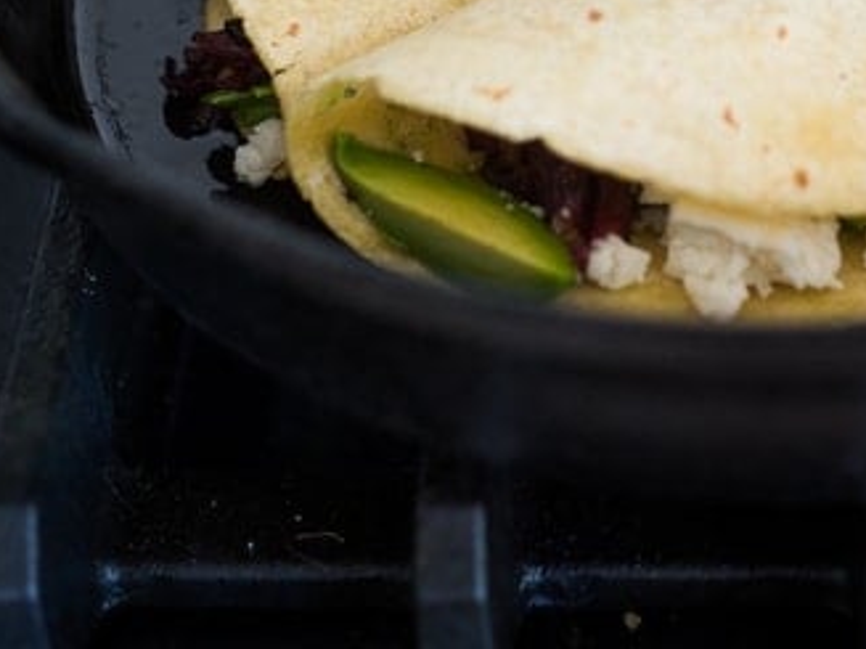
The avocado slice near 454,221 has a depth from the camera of 43 cm.
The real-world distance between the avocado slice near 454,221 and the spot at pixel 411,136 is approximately 2 cm.
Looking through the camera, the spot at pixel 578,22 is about 44 cm away.
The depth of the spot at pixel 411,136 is 45 cm.
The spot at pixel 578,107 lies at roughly 43 cm from the camera.
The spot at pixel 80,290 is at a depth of 43 cm.
